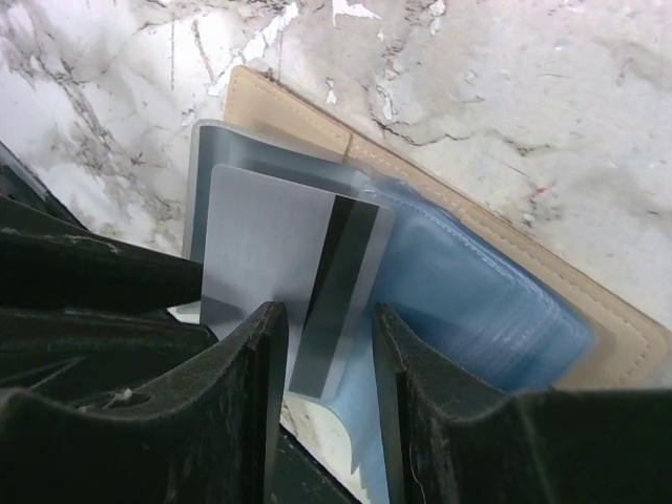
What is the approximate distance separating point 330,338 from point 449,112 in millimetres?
83

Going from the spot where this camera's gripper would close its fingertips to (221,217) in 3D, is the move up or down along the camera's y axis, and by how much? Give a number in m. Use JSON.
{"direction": "up", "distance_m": 0.030}

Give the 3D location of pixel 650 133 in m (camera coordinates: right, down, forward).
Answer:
(0.068, -0.026, 0.097)

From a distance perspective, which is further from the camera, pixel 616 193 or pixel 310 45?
pixel 310 45

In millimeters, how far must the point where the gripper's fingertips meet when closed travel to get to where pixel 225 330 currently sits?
39

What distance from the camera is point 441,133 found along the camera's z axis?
0.422 feet

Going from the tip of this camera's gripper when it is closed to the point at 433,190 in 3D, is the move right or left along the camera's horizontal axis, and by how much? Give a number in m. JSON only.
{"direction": "right", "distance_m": 0.031}

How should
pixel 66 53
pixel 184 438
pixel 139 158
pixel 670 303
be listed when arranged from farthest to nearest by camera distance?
pixel 66 53, pixel 139 158, pixel 670 303, pixel 184 438

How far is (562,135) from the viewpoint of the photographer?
10.8 cm

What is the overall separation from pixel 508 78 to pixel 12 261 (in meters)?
0.147

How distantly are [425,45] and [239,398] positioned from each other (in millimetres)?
103

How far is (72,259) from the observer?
13.7 centimetres

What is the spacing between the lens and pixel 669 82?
0.093 metres

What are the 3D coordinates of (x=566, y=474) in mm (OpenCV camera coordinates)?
(15, 15, 29)

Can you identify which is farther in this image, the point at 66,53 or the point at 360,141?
the point at 66,53

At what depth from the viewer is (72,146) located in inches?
11.72

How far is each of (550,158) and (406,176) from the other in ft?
0.138

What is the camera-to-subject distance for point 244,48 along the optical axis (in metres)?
0.173

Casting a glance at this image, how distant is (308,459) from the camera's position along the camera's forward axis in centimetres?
20.9

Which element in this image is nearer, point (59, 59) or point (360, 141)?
point (360, 141)

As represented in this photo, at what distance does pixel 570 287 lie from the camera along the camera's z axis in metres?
0.114

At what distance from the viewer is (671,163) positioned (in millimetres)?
95

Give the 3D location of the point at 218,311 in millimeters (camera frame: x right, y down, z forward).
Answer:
(-40, 20, 157)

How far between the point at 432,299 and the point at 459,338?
0.013 m

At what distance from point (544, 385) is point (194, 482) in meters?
0.093

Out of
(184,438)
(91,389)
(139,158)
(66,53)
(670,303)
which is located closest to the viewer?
(184,438)

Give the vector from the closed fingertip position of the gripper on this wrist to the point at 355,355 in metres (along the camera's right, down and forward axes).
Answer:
(0.009, 0.017, 0.012)
